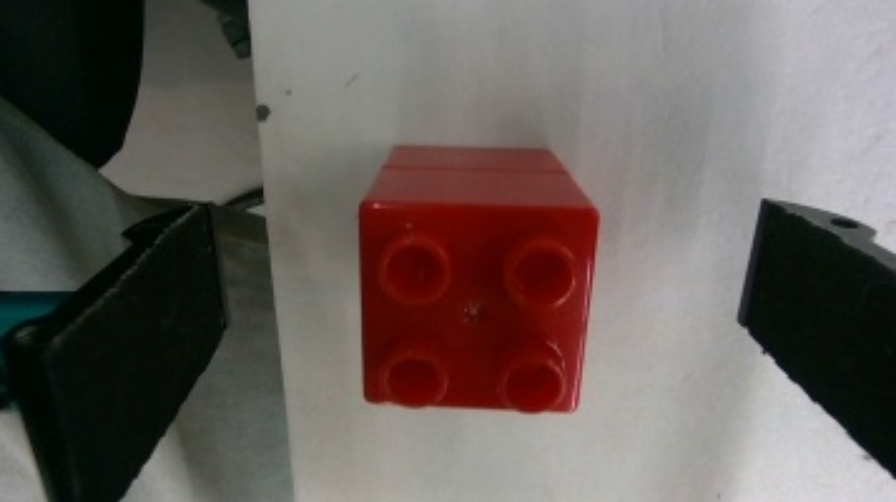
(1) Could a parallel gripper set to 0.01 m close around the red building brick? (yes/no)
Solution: no
